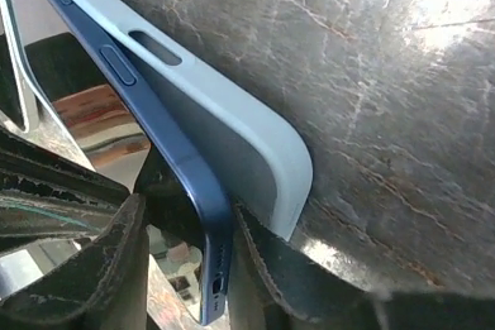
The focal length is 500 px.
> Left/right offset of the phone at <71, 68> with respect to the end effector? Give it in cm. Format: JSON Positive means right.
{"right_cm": -4}
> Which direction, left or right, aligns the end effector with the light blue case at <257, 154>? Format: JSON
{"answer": "right"}
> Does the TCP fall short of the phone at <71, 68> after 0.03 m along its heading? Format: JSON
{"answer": true}
